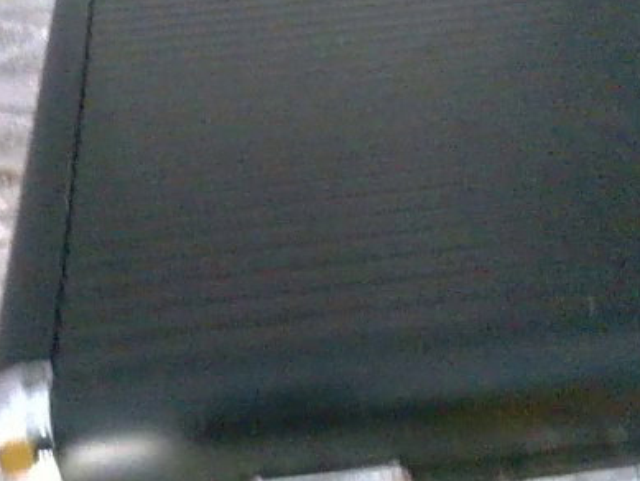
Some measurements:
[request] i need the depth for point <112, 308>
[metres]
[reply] 0.101
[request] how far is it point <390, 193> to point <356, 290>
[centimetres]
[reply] 2.2
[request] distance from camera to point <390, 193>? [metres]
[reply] 0.117
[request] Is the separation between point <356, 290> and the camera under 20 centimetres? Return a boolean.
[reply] true
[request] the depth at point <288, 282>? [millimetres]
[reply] 104
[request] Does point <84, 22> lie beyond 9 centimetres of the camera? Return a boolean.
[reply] true
